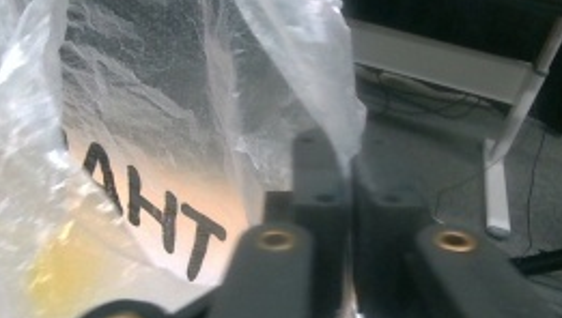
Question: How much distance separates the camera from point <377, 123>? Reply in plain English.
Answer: From the viewpoint of this photo, point <377, 123> is 5.8 feet away.

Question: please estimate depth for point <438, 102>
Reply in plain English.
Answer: The camera sees point <438, 102> at a depth of 6.2 feet.

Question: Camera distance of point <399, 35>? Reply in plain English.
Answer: Point <399, 35> has a depth from the camera of 5.0 feet.

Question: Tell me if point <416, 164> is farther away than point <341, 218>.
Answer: yes

